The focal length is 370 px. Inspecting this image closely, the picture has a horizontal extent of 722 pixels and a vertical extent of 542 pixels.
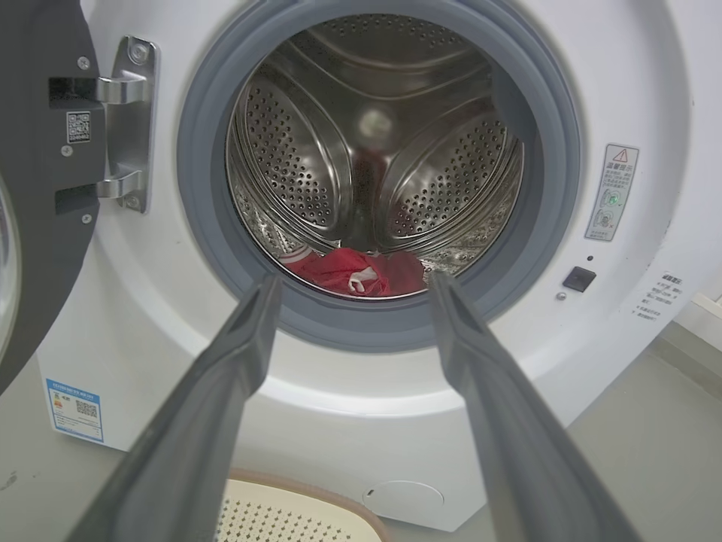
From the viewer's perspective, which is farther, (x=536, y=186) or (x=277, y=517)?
(x=277, y=517)

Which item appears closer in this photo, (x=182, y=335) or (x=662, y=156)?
(x=662, y=156)

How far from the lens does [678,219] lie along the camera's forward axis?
0.961ft

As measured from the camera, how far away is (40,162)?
0.229 m

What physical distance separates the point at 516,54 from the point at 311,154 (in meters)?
0.485

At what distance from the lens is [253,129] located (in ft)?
2.245

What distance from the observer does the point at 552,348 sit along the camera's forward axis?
384 mm

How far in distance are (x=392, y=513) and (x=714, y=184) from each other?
559mm

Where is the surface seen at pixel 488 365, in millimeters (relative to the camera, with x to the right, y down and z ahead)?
(25, 18, 73)

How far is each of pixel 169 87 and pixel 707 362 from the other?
1956mm

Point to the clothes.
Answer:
(356, 272)

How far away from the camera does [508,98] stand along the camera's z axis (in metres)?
0.313

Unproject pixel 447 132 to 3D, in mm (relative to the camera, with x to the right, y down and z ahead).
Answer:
(153, -248, 660)

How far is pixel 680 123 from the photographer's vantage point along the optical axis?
26.1cm

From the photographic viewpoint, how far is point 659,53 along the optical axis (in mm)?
244

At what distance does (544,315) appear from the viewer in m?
0.373

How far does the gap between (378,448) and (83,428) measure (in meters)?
0.398

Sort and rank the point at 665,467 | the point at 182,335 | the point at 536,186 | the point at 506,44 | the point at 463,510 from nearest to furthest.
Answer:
the point at 506,44, the point at 536,186, the point at 182,335, the point at 463,510, the point at 665,467
